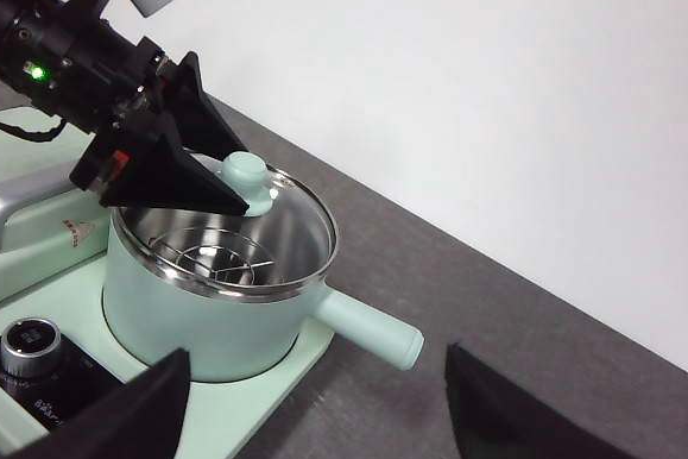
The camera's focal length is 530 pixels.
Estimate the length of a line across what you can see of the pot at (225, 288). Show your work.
True size ≈ 15.2 cm
Edge pixels: (251, 155), (266, 368)
Apparent size = √((266 − 251)² + (368 − 155)²) = 214 px
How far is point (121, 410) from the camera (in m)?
0.091
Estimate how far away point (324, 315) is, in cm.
38.2
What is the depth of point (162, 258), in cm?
31.8
